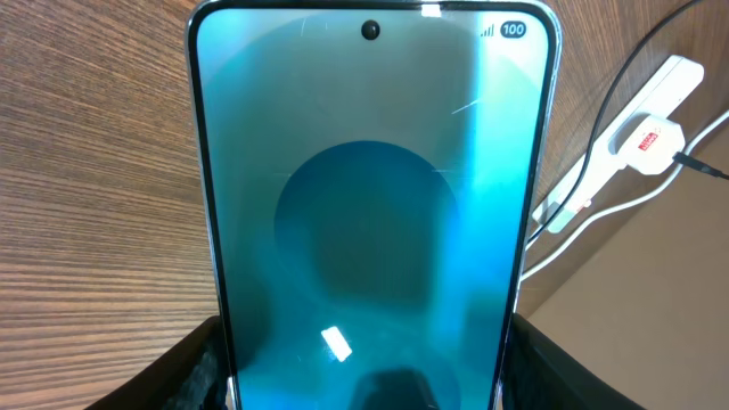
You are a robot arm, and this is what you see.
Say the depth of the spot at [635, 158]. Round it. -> 35cm
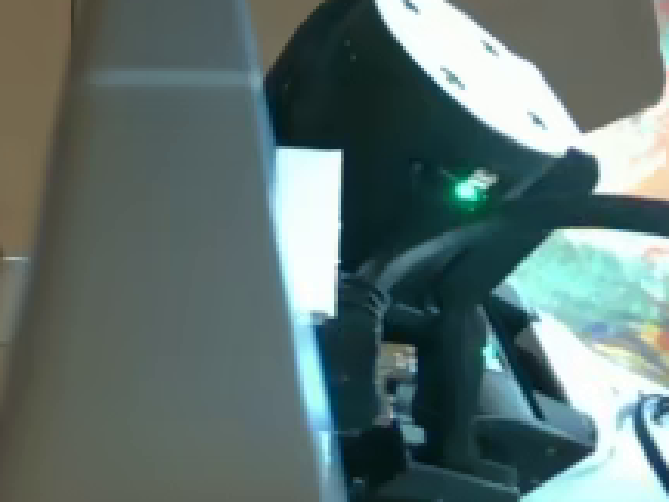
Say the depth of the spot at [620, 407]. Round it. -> 36cm
